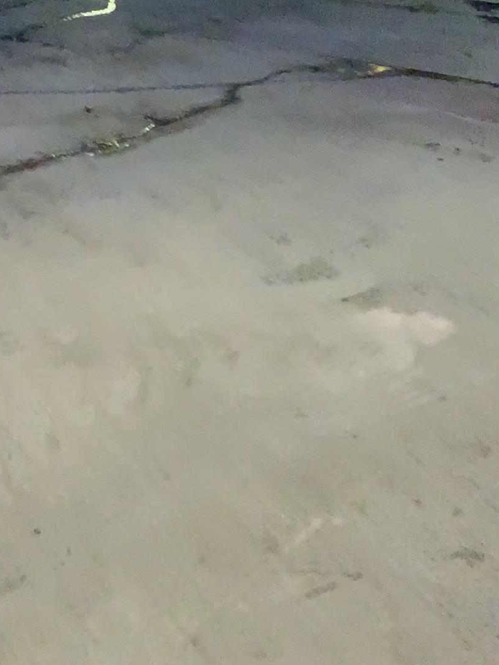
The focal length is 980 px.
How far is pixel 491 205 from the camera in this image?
339cm

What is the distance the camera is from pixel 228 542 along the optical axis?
201 cm

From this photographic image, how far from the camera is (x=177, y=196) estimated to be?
3.42 meters

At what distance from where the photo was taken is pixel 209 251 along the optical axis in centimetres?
308

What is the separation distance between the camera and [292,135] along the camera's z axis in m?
3.94

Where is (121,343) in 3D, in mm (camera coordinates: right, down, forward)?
(-340, 30, 2626)

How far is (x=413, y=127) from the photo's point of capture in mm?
4044

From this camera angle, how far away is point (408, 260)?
303 centimetres

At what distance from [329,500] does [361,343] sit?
0.63m

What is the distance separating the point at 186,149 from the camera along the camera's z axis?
380 centimetres

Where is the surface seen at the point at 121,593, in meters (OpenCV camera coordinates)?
(-0.24, 0.48, 1.89)

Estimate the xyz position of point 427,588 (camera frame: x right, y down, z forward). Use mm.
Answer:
(330, 475, 1925)

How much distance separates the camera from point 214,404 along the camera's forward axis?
7.91ft

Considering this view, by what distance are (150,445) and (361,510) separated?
0.50 metres
